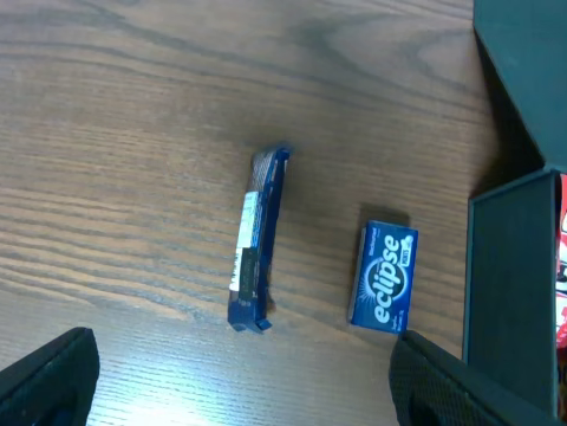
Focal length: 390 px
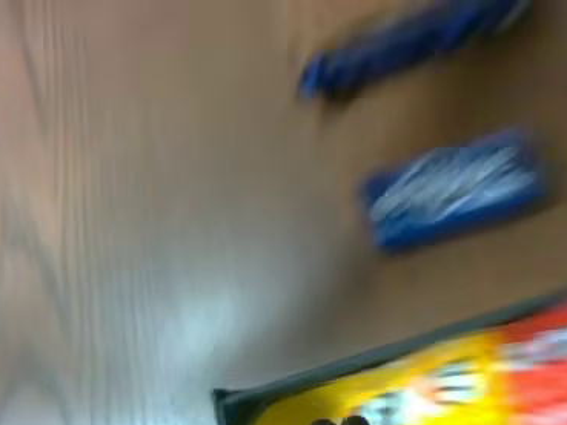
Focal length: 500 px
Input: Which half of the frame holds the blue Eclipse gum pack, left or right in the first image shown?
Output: Right
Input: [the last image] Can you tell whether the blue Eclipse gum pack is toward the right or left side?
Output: Right
